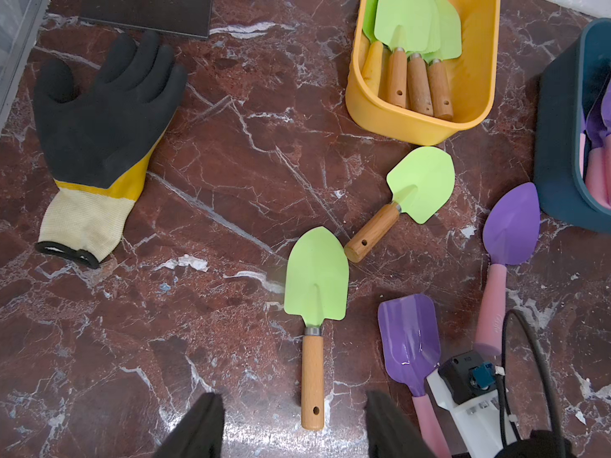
1. If someone at the camera is told to take the leftmost of the two, which do they pick, the pointed purple shovel at column 515, row 217 or the pointed green shovel at column 315, row 293?
the pointed green shovel
2. If the pointed green shovel at column 315, row 293 and the pointed purple shovel at column 515, row 217 traded places, would the pointed green shovel at column 315, row 293 end up to the right or left of the pointed purple shovel at column 515, row 217?
right
